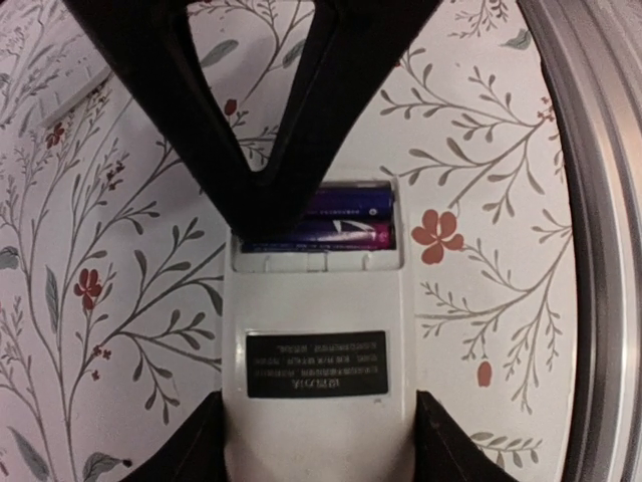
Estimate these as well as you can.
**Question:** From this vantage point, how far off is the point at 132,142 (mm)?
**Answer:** Roughly 129 millimeters.

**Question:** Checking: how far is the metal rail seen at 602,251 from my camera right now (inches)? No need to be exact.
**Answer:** The camera is 4 inches from the metal rail seen at 602,251.

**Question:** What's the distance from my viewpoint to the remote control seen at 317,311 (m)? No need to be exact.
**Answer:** It's roughly 0.09 meters from the lens.

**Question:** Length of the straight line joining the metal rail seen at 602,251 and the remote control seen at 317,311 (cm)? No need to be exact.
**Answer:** Around 12 centimeters.

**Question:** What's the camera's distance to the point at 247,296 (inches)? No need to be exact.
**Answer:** About 4 inches from the camera.

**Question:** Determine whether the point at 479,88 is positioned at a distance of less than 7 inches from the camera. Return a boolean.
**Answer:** true

